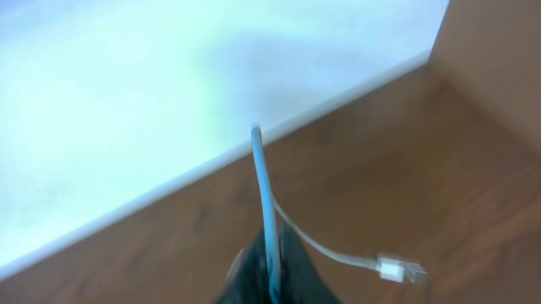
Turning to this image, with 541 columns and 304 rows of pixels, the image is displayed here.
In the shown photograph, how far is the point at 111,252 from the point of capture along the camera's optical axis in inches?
19.62

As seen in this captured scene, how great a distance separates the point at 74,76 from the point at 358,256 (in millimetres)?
448

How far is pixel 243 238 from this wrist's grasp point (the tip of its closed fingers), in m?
0.386

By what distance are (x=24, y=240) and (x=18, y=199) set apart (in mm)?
141

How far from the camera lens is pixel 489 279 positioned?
1.210 ft

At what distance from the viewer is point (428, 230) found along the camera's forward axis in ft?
1.349

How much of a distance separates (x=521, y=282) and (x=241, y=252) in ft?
1.278

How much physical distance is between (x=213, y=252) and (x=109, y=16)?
1.204 ft

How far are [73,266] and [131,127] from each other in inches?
12.18

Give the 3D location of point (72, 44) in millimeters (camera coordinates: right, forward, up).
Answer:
(-207, 287, 113)

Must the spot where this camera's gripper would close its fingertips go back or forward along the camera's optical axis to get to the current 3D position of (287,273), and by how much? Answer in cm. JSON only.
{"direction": "back", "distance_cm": 3.0}

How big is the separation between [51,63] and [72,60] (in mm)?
20

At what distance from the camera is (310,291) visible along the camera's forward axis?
0.056m

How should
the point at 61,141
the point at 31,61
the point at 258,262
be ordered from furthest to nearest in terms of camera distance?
the point at 61,141
the point at 31,61
the point at 258,262

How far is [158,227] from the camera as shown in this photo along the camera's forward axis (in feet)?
1.649

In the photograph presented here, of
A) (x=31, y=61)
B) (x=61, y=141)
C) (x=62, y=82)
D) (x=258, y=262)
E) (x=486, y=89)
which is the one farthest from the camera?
(x=486, y=89)

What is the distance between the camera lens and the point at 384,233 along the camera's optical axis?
0.422 meters

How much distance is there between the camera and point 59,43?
28.1 centimetres

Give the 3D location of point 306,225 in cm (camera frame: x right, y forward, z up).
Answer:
(6.4, 45.2, -12.3)

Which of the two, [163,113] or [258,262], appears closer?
[258,262]

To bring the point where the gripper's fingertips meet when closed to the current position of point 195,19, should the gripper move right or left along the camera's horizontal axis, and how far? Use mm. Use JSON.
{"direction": "left", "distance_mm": 84}

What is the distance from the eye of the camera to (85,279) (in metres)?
0.483

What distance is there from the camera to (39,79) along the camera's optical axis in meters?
0.300

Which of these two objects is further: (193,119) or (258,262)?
(193,119)

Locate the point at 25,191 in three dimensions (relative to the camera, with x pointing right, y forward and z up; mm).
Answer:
(-372, 417, -63)

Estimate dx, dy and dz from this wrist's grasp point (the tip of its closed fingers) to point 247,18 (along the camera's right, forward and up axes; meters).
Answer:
(-0.026, 0.250, 0.202)
